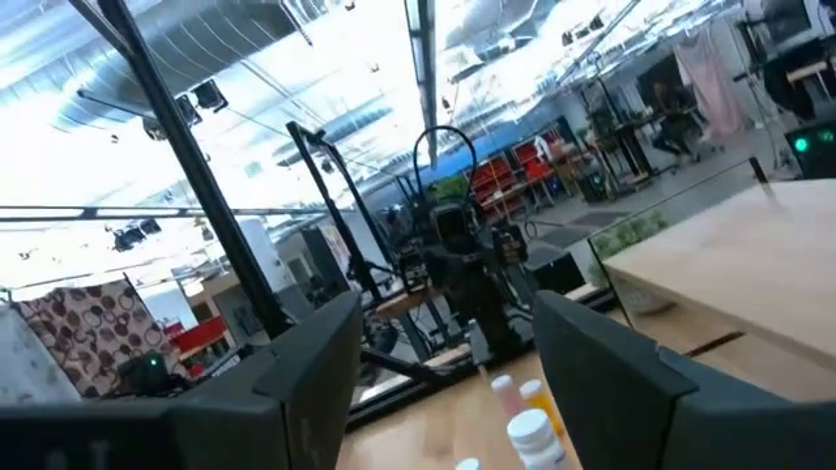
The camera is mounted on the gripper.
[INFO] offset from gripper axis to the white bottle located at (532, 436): right by 3 in; down by 9 in
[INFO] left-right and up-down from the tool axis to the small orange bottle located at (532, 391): right by 5 in; down by 11 in
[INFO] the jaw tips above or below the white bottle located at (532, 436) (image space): above
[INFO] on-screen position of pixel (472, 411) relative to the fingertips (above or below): below
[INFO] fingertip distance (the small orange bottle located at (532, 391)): 16 in
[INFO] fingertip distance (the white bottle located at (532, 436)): 12 in
